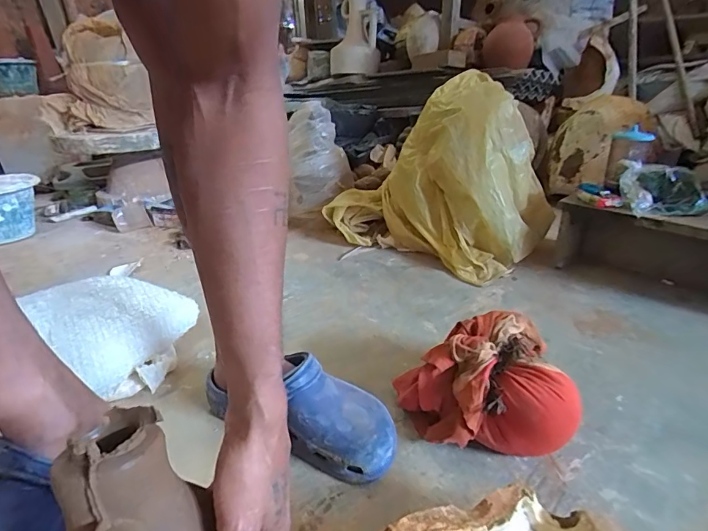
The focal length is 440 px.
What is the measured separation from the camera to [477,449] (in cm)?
52.8

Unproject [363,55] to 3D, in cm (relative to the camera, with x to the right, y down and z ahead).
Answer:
(4.7, -108.1, 224.4)

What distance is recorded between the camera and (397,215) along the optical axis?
3.666 ft

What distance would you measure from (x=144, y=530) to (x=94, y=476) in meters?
0.051

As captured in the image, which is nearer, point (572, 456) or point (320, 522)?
point (320, 522)

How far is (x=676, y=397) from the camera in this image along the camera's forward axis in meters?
0.610

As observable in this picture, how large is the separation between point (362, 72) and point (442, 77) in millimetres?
531

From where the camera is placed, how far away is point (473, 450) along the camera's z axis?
1.732 ft

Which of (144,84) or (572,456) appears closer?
(572,456)

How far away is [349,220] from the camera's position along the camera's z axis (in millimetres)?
1168

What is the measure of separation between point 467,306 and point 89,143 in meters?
1.216

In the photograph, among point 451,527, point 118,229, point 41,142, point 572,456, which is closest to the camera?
point 451,527

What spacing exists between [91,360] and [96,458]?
400 mm

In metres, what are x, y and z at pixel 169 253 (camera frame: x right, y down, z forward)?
(-0.499, -0.032, 1.177)

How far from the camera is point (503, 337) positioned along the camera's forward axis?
1.796 feet

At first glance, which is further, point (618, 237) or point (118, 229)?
point (118, 229)

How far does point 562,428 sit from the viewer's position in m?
0.464

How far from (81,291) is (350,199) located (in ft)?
2.339

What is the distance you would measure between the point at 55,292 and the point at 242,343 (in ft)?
1.775

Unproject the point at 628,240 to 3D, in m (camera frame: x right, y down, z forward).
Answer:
(0.568, -0.051, 0.901)

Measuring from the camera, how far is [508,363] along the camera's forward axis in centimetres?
52.6

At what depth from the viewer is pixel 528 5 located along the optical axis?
6.129ft

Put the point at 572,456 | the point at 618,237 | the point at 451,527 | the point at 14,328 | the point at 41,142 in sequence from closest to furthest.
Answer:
the point at 451,527 → the point at 14,328 → the point at 572,456 → the point at 618,237 → the point at 41,142
